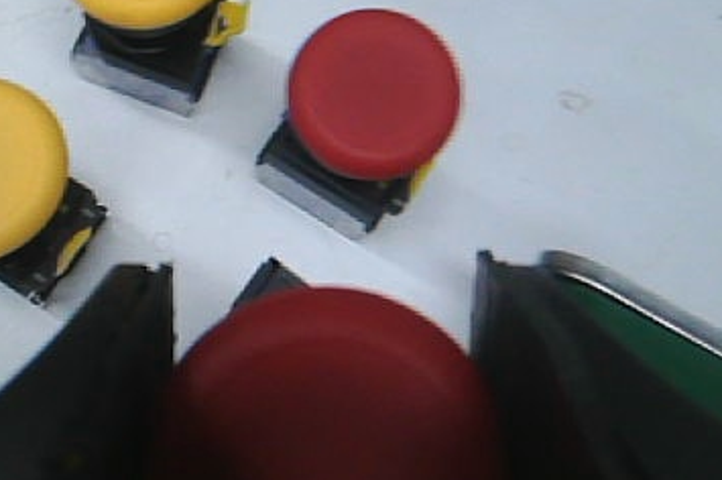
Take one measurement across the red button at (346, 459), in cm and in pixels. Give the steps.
True span ≈ 3.6 cm
Edges: (151, 459), (499, 459)
Span in the image = 499 - 151 = 348 px
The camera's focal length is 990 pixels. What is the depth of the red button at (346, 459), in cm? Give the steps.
Distance = focal length · true span / span in the image = 990 · 3.6 / 348 = 10.2 cm
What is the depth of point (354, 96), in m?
0.21
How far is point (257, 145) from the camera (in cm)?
28.4
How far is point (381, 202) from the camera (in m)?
0.24
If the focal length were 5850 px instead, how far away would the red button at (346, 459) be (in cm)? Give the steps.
Distance = focal length · true span / span in the image = 5850 · 3.6 / 348 = 60.5 cm
